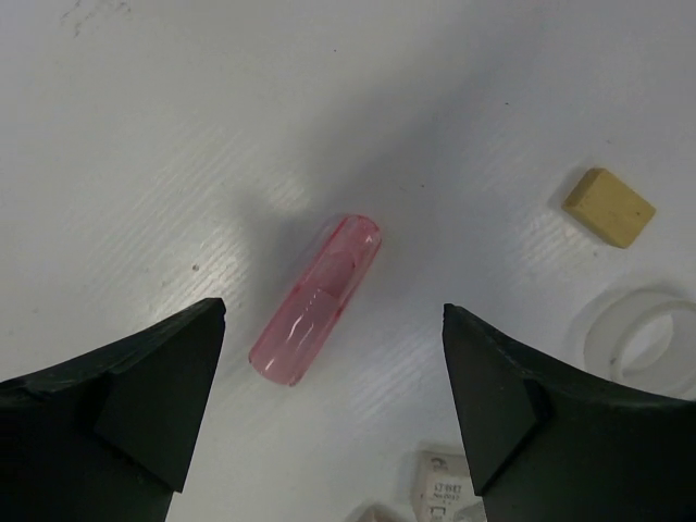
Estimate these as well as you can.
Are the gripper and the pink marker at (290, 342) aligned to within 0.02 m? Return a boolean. false
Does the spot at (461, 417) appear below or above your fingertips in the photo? below
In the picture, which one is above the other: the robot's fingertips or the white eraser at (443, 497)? the robot's fingertips
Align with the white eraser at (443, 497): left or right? right
